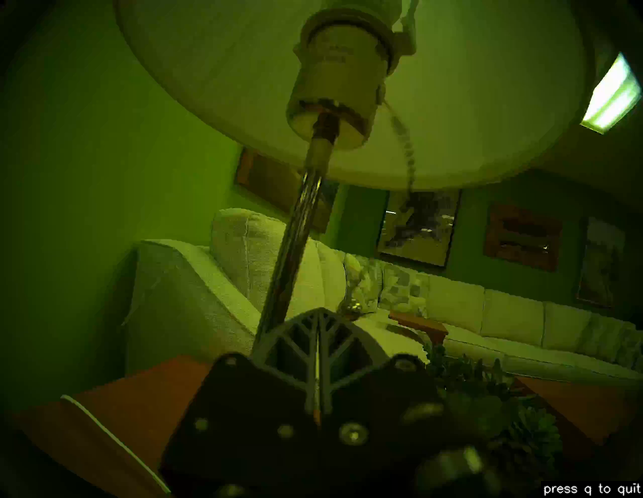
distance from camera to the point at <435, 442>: 4.7 cm
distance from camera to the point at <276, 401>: 6.1 cm
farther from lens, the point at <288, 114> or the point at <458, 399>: the point at <458, 399>
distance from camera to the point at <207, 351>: 48.0 cm
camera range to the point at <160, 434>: 25.0 cm
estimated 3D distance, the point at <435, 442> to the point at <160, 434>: 35.4 cm
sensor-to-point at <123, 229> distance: 56.0 cm
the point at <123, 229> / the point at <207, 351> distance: 37.7 cm
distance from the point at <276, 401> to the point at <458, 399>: 31.1 cm
